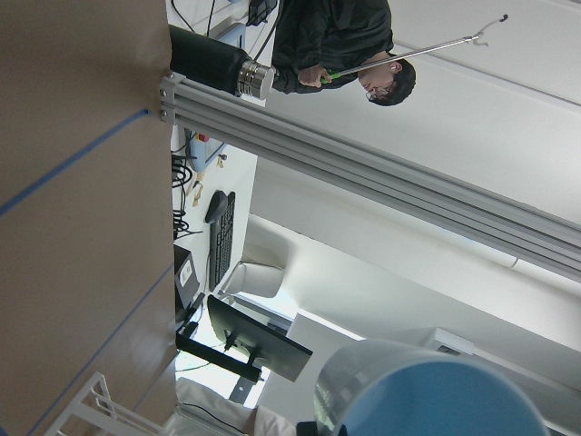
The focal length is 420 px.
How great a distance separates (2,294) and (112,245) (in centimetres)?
18.3

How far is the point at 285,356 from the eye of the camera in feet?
3.884

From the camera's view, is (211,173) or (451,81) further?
(451,81)

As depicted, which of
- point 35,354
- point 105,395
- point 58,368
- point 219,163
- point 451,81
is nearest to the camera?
point 35,354

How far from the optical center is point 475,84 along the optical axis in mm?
2260

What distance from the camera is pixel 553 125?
2248 mm

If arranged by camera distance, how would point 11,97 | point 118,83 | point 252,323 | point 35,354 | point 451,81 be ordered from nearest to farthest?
point 11,97 < point 118,83 < point 35,354 < point 252,323 < point 451,81

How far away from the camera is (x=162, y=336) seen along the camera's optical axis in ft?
3.264

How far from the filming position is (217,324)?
50.17 inches

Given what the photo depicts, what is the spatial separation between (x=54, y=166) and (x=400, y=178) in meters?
0.388

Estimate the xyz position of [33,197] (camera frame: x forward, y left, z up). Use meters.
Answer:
(0.432, 0.264, 0.023)

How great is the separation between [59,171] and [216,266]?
1.083 meters

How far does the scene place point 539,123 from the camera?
89.26 inches

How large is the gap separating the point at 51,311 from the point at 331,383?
0.478m

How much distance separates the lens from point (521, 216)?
0.494 meters

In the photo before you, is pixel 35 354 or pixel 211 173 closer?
pixel 35 354

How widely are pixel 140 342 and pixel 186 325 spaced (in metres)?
0.493

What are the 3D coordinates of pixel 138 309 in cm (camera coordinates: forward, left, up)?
(79.8, 28.8, -16.8)

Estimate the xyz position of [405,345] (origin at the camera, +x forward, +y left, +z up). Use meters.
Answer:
(0.191, -0.052, -0.057)

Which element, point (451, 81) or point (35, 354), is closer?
point (35, 354)

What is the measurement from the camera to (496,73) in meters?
2.200

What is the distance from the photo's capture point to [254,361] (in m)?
1.398

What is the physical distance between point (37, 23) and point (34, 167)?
13.6 centimetres
